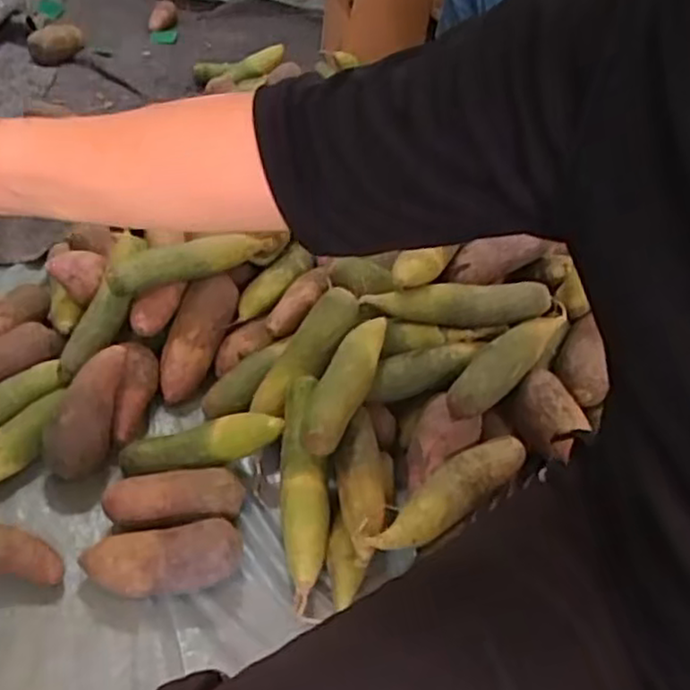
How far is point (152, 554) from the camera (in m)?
0.692
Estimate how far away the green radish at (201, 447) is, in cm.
80.7
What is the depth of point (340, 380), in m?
0.755
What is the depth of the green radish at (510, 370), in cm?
83.6
